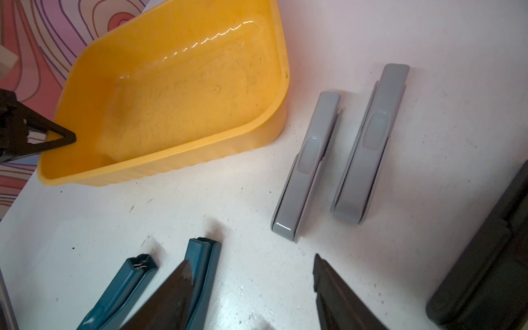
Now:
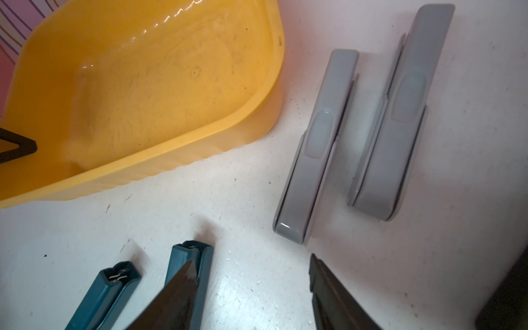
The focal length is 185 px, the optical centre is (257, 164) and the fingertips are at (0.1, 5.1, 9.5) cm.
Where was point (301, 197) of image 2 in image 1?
[293, 203]
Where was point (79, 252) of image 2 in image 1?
[104, 245]
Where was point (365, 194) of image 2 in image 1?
[342, 203]
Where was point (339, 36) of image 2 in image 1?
[329, 78]
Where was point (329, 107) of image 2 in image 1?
[316, 134]
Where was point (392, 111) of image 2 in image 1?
[363, 141]
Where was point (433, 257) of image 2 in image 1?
[396, 255]
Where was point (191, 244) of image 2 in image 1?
[203, 240]
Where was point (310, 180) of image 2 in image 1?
[300, 191]
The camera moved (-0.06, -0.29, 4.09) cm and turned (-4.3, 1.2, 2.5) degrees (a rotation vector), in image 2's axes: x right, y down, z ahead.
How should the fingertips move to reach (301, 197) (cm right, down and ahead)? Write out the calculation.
Same point in image 1: (293, 203)
Lens distortion: small
Corrected for the turn = (293, 203) rotated by (4.3, -1.2, -2.5) degrees = (290, 187)
Disparity in x = 290 − 301 = -11 px
Pixels from centre = 290 − 257 = 33 px
Depth = (focal length × move right − pixels from centre × move ahead) ÷ disparity = (185 × (-0.06) − 33 × 4.09) ÷ (-11) = (-11.1 − 134.97) ÷ (-11) = -146.07 ÷ (-11) = 13.3 cm
Right of the camera ≈ 3.2 cm
Down from the camera ≈ 2.2 cm
Offset = (right, down, depth) − fingertips = (3.2, 2.2, 13.3) − (0.1, 5.1, 9.5) = (3.1, -2.9, 3.8) cm
Would the fingertips close on that exact spot? no
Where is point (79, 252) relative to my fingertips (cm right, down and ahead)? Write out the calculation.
Same point in image 1: (104, 245)
Lens distortion: small
Corrected for the turn = (104, 245) rotated by (4.3, -1.2, -2.5) degrees = (106, 237)
Disparity in x = 106 − 79 = 27 px
Pixels from centre = 106 − 257 = -151 px
Depth = (focal length × move right − pixels from centre × move ahead) ÷ disparity = (185 × (-0.06) − (-151) × 4.09) ÷ 27 = (-11.1 − (-617.59)) ÷ 27 = 606.49 ÷ 27 = 22.5 cm
Right of the camera ≈ -21.7 cm
Down from the camera ≈ 10.0 cm
Offset = (right, down, depth) − fingertips = (-21.7, 10.0, 22.5) − (0.1, 5.1, 9.5) = (-21.8, 4.9, 13.0) cm
Would the fingertips close on that exact spot? no
